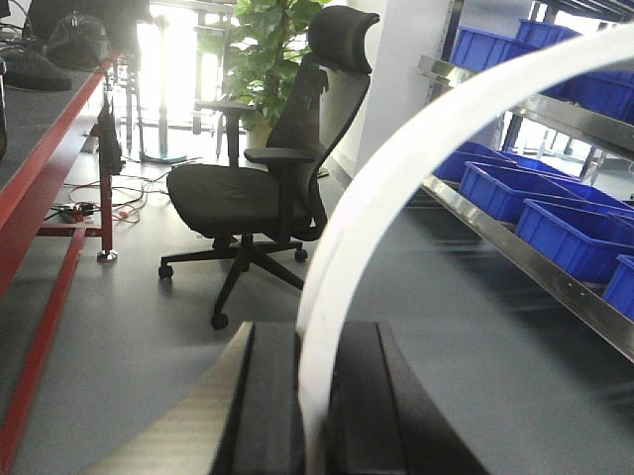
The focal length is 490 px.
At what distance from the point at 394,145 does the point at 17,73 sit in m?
1.52

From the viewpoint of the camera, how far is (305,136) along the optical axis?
176.0 centimetres

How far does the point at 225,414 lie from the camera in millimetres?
80

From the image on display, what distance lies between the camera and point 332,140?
1.66 meters

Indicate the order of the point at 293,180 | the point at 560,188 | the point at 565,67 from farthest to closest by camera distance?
the point at 560,188 > the point at 293,180 > the point at 565,67

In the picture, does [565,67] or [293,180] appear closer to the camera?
[565,67]

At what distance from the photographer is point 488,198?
82.00 inches

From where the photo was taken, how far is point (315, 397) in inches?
3.54

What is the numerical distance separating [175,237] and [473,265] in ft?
4.62

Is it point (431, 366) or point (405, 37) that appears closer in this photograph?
point (431, 366)

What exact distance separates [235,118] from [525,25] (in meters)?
1.56

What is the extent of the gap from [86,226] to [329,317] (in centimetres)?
207.4

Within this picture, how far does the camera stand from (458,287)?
2.17 metres

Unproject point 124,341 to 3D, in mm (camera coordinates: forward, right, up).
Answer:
(1604, -592, -412)

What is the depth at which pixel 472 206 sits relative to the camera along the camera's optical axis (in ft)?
6.96

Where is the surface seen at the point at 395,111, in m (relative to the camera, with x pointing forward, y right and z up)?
(2.686, 0.493, 0.574)

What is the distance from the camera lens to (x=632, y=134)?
4.811 feet
